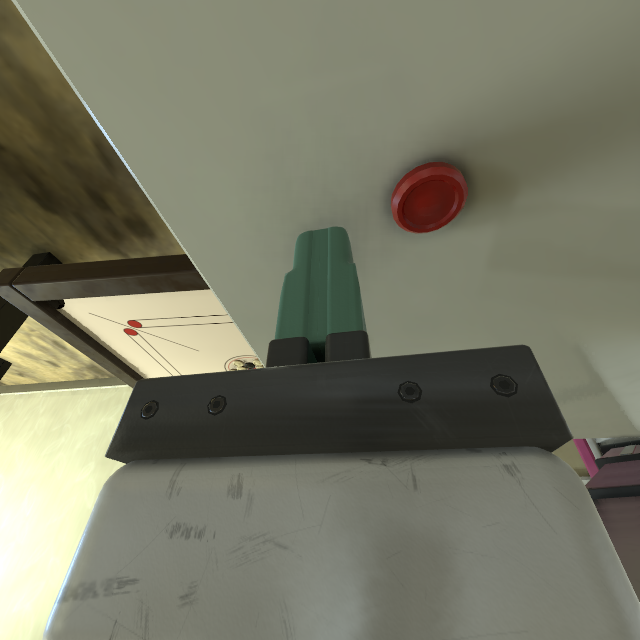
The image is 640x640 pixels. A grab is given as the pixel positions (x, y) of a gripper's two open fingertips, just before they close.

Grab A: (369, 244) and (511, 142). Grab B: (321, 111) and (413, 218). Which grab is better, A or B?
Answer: A

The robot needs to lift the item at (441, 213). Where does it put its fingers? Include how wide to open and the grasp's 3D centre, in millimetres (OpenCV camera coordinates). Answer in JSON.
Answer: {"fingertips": [[369, 223], [493, 163]], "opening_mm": 53, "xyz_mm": [46, -54, 129]}

